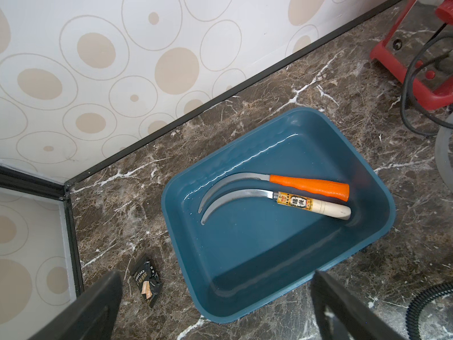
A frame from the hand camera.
How far does the camera sit from the small dark packet @ (145, 275)?
[a] 14.9 inches
[b] 80.3 inches
[c] 45.8 inches
[d] 26.1 inches
a
From end to end, how long is the small dark packet @ (145, 275)?
[a] 3.0 inches
[b] 1.7 inches
a
